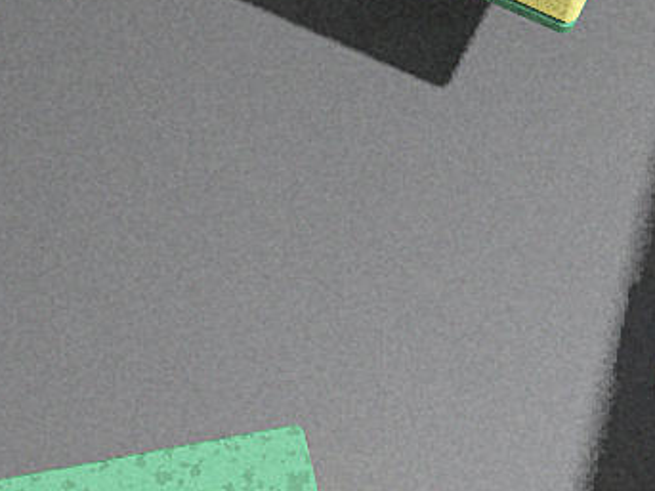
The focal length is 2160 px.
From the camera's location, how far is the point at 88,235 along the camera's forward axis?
2.324 ft

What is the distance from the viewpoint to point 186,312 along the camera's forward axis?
2.292ft

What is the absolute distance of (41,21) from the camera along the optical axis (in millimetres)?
744

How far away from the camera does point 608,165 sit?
736mm

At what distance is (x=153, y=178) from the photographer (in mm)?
720

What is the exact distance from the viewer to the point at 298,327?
0.699 meters

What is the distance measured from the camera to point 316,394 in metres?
0.689
